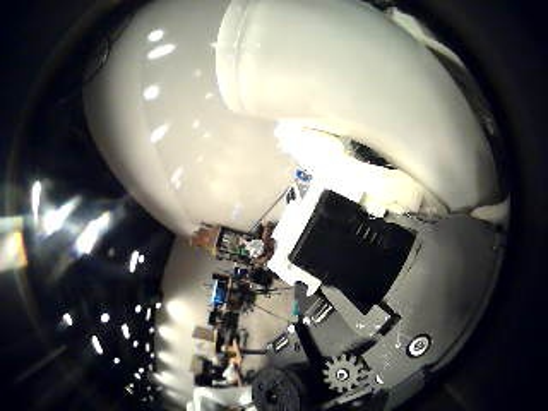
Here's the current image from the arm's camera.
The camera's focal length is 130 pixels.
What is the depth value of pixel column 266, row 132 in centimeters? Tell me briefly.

The estimated depth of pixel column 266, row 132 from the camera is 74 cm.

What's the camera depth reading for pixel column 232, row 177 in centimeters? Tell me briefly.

The range from the camera to pixel column 232, row 177 is 117 cm.

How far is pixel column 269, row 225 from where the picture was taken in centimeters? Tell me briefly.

From the lens, pixel column 269, row 225 is about 163 cm away.

